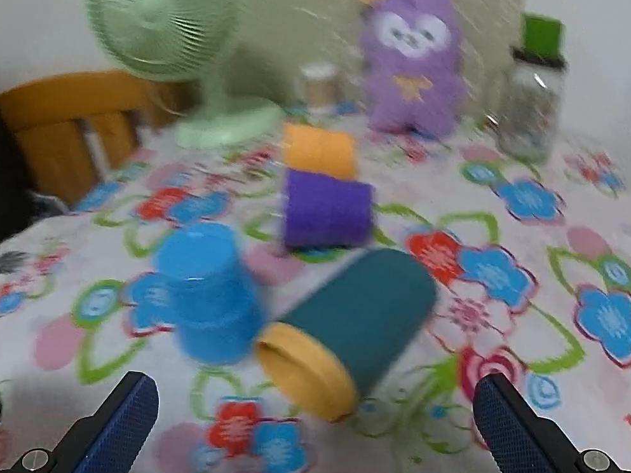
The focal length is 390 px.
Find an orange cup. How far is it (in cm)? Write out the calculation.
Position in the image: (321, 149)
Endpoints: (281, 143), (357, 159)
Size in the image = √((357 - 281)² + (159 - 143)²) = 78 px
Real size ≈ 7.7 cm
Depth = focal length · real size / size in the image = 390 · 7.7 / 78 = 38.5 cm
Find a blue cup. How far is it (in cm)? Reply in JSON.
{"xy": [210, 299], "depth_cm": 21.6}
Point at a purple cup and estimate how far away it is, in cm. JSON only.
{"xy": [328, 210], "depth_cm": 29.3}
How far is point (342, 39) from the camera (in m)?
0.524
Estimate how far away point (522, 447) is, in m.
0.080
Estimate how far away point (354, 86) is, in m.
0.570
